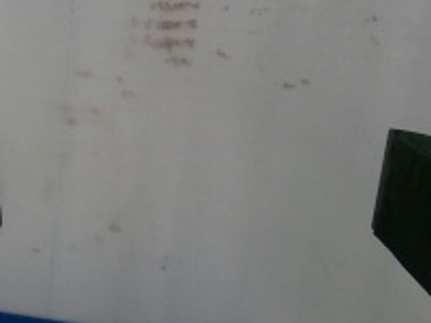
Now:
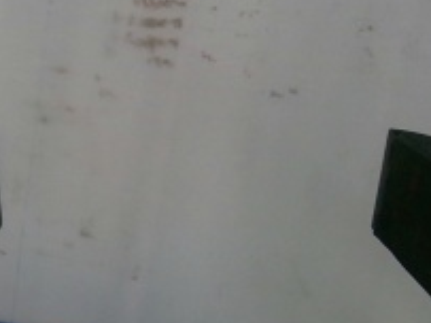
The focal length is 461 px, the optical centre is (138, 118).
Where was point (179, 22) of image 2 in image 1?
[193, 23]
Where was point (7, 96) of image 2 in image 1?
[35, 101]
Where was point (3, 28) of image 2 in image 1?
[29, 38]
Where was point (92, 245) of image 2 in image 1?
[121, 238]
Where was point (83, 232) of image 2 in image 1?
[113, 227]
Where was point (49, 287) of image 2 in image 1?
[83, 281]
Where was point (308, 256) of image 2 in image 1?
[328, 238]
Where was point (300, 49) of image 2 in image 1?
[309, 42]
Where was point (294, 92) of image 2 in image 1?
[305, 83]
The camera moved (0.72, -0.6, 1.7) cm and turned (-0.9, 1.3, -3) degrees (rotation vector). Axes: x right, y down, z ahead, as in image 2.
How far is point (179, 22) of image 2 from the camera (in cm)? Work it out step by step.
Match in image 1: (193, 23)
Lens distortion: small
With the camera's turn undone = (193, 23) rotated by (0.9, -1.3, 3) degrees = (188, 18)
Shift in x = 188 - 179 = 9 px, too small to triangulate
Depth by eye ≈ 26.0 cm
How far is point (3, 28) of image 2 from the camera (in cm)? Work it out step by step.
Match in image 1: (29, 38)
Lens distortion: small
With the camera's turn undone = (29, 38) rotated by (0.9, -1.3, 3) degrees = (22, 24)
Shift in x = 22 - 3 = 19 px
Pixels from centre = 22 - 138 = -116 px
Depth = (focal length · move right - pixels from centre · move ahead) / shift = (461 · 0.72 - (-116) · 1.7) / 19 = (331.92 - (-197.2)) / 19 = 529.12 / 19 = 27.8 cm
